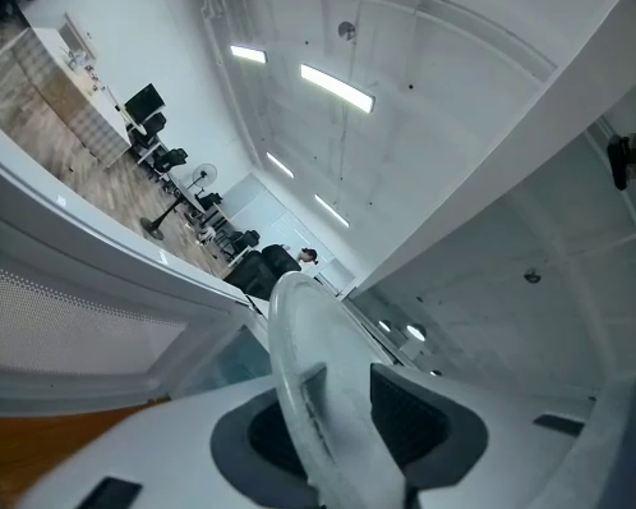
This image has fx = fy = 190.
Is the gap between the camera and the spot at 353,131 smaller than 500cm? Yes
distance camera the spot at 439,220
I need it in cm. 123.3cm
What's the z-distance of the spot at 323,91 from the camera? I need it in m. 2.354m
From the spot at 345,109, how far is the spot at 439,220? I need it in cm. 215.6cm
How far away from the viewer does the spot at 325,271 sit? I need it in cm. 499.4cm
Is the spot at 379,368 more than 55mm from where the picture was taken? Yes
